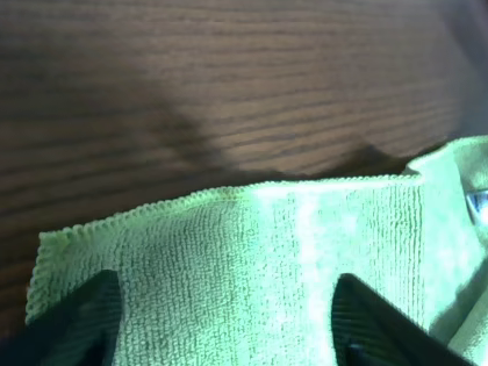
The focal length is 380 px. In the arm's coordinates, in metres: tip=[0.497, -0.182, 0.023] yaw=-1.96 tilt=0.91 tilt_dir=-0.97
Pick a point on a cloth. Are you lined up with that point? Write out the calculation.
Cloth: pixel (229, 257)
Going straight down, the gripper lands at: (174, 285)
Gap right in the picture ≈ 0.020 m
Gap up in the picture ≈ 0.008 m
Picture right, in the arm's axes = (cos(yaw), sin(yaw)) = (cos(-1.96), sin(-1.96)) = (-0.379, -0.925)
Picture up, in the arm's axes = (-sin(yaw), cos(yaw)) = (0.925, -0.379)
Move = gap right × picture right + gap up × picture up = 0.020 × (-0.379, -0.925) + 0.008 × (0.925, -0.379) = (0.000, -0.022) m
Target = tip + move = (0.497, -0.182) + (0.000, -0.022) = (0.497, -0.204) m
Distance to move = √(0.000² + (-0.022)²) = 0.022 m
Lined up (within 0.02 m)? 0.022 ≥ 0.02, so no
